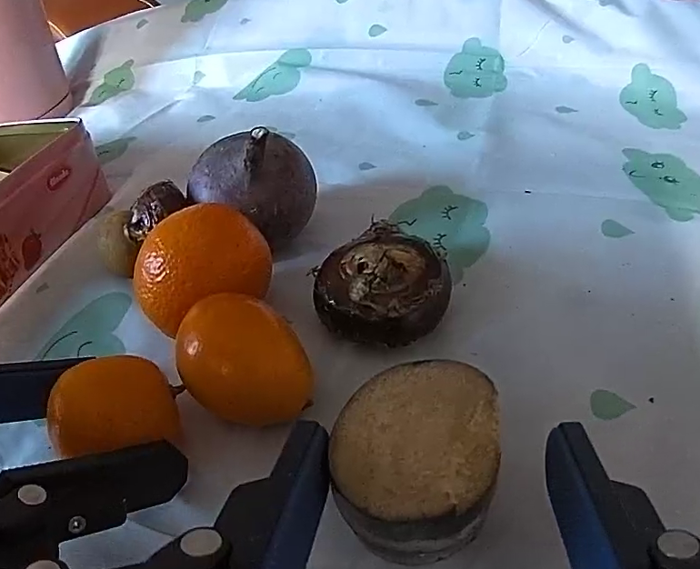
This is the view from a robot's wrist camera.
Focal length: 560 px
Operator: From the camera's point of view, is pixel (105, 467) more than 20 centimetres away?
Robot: no
